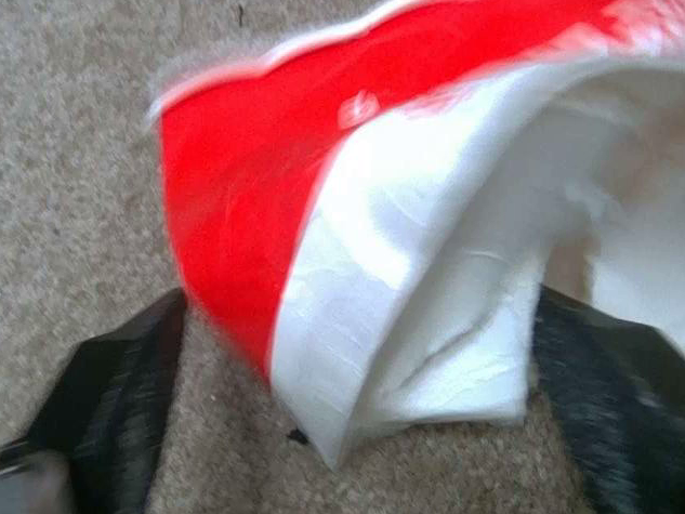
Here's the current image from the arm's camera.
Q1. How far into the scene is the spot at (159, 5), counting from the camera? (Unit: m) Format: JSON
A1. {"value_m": 0.220}

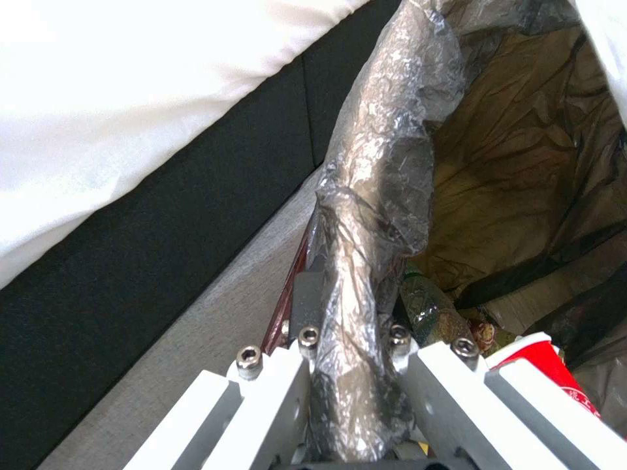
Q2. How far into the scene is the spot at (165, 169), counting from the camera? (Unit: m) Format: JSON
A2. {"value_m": 0.287}

